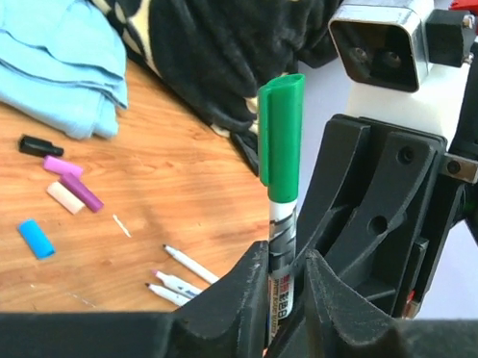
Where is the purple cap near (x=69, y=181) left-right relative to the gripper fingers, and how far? Left by 7.8 inches.
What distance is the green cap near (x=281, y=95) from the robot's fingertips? About 2.5 inches.
